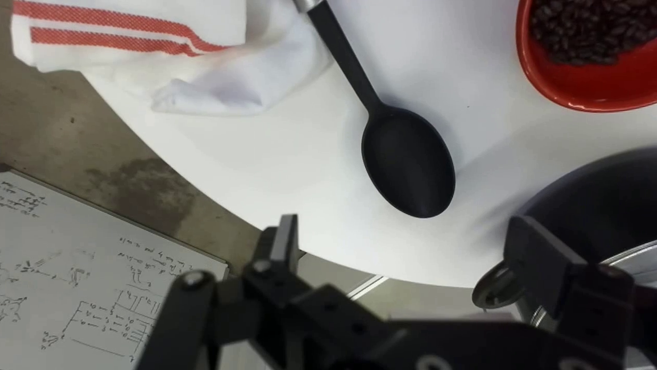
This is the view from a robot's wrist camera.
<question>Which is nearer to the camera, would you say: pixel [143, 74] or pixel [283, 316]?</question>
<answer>pixel [283, 316]</answer>
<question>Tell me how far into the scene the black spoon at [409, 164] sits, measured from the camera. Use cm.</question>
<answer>33.8 centimetres</answer>
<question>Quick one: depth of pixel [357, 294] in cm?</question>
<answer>130.9 centimetres</answer>
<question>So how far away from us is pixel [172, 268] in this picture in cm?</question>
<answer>154.3 centimetres</answer>
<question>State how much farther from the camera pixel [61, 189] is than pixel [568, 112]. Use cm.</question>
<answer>113.5 centimetres</answer>
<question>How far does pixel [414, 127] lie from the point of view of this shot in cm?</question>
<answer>32.5 centimetres</answer>
